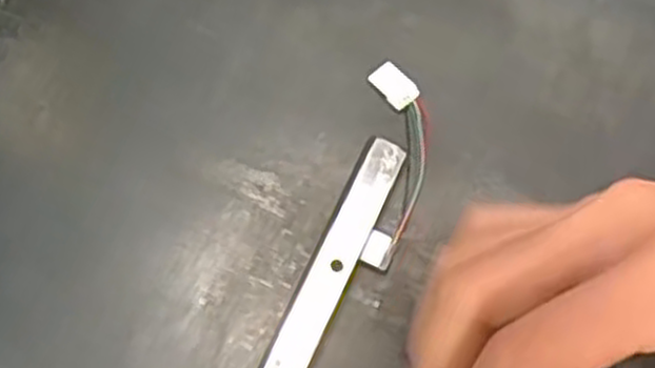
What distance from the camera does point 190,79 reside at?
32.0 centimetres

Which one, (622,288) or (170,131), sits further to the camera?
(170,131)

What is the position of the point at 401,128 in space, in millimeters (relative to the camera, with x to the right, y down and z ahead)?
(28, -21, 316)

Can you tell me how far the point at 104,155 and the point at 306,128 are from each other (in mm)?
77

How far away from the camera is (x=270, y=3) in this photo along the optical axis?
326mm

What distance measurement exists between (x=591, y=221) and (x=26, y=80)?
8.44 inches

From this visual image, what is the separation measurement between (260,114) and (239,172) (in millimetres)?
25

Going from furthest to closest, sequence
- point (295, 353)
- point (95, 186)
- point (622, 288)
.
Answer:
point (95, 186)
point (295, 353)
point (622, 288)

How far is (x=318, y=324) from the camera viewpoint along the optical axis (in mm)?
284

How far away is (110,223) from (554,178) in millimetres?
164

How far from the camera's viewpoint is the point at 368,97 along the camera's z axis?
31.8 centimetres

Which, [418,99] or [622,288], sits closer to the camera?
[622,288]

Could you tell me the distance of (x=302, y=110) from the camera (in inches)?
12.55

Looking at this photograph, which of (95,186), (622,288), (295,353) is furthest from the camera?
(95,186)

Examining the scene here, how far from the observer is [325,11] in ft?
1.068

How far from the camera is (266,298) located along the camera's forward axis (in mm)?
299

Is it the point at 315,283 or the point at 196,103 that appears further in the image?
the point at 196,103

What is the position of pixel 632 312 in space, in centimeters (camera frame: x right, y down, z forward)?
(7.3, 3.1, 20.3)

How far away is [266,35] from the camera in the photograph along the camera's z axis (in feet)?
1.062

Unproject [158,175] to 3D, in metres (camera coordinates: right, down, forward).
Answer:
(-0.063, -0.003, 0.311)

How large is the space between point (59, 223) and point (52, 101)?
0.157 feet

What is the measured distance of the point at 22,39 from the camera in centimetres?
32.1

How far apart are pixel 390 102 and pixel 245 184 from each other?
0.063 meters
